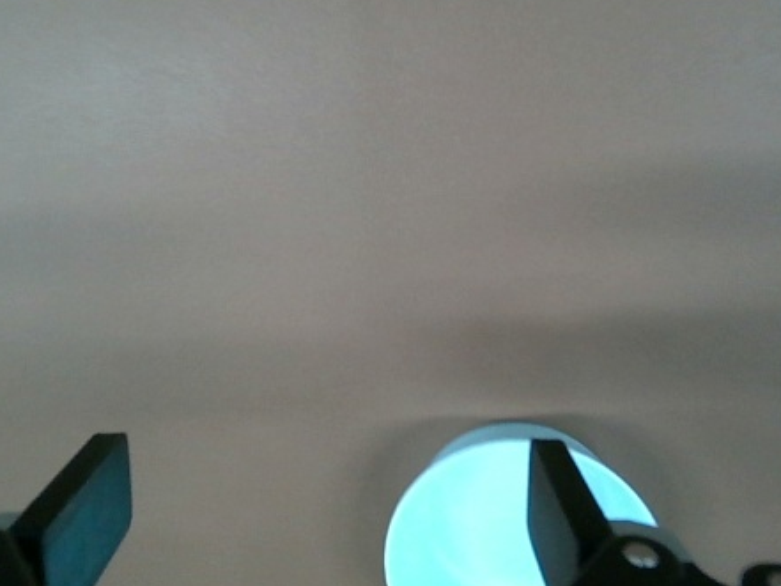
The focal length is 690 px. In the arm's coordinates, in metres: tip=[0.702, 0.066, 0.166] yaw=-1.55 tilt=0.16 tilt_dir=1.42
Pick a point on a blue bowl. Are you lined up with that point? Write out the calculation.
Blue bowl: pixel (473, 546)
Going straight down, the gripper lands at: (407, 296)
Gap right in the picture ≈ 0.032 m
Gap up in the picture ≈ -0.127 m
Picture right, in the arm's axes = (cos(yaw), sin(yaw)) = (cos(-1.55), sin(-1.55)) = (0.021, -1.000)
Picture up, in the arm's axes = (-sin(yaw), cos(yaw)) = (1.000, 0.021)
Move = gap right * picture right + gap up * picture up = 0.032 * (0.021, -1.000) + (-0.127) * (1.000, 0.021) = (-0.126, -0.035) m
Target = tip + move = (0.702, 0.066) + (-0.126, -0.035) = (0.576, 0.031) m
Distance to move = sqrt((-0.126)^2 + (-0.035)^2) = 0.131 m
Lined up (within 0.02 m)? 0.131 >= 0.02, so no
